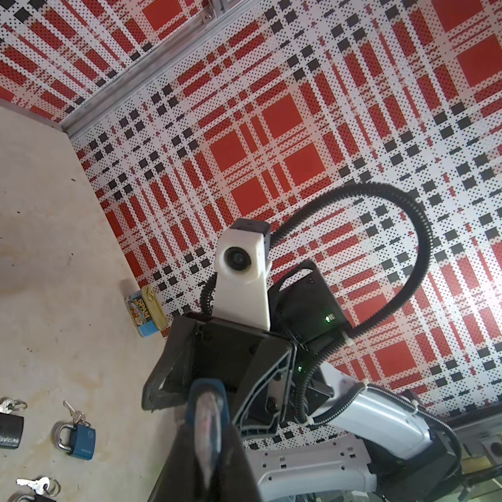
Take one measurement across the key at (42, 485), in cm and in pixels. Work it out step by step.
Real span ~ 5.2 cm
Opposite edges: (16, 482), (59, 488)
Span in the image = sqrt((59 - 16)**2 + (488 - 482)**2) = 43 px
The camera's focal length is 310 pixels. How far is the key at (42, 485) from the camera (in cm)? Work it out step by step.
Distance from the camera = focal length * real span / span in the image = 310 * 5.2 / 43 = 37.5 cm
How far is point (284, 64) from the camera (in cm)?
68.7
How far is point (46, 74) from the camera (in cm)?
63.6
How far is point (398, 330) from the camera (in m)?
0.712
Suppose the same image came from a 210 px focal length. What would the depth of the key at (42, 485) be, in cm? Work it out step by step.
Distance from the camera = focal length * real span / span in the image = 210 * 5.2 / 43 = 25.4 cm
